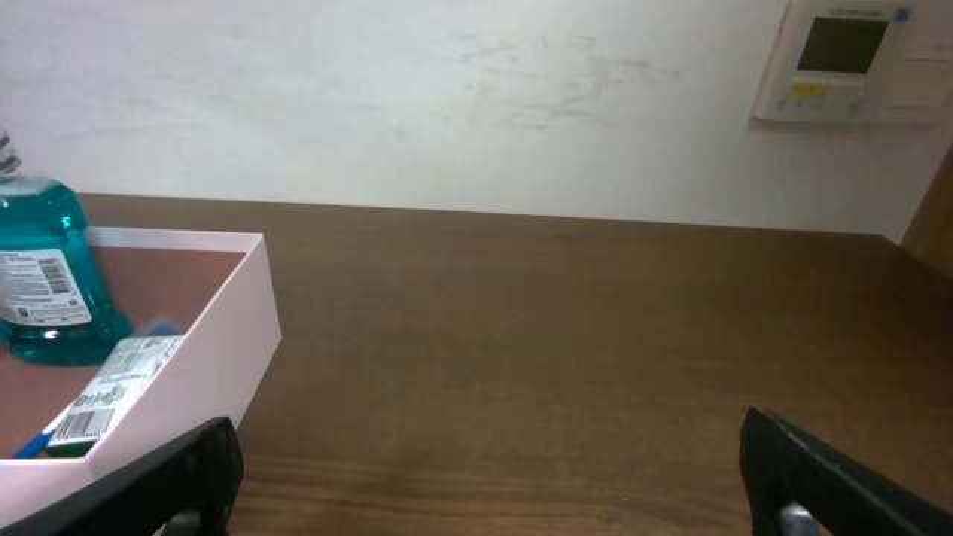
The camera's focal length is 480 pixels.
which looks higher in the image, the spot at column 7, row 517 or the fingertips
the fingertips
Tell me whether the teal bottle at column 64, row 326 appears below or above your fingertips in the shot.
above
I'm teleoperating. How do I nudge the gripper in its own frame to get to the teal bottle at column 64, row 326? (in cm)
left: 27.8 centimeters, down: 10.1 centimeters, forward: 20.4 centimeters
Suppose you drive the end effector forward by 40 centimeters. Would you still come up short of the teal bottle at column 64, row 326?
nope
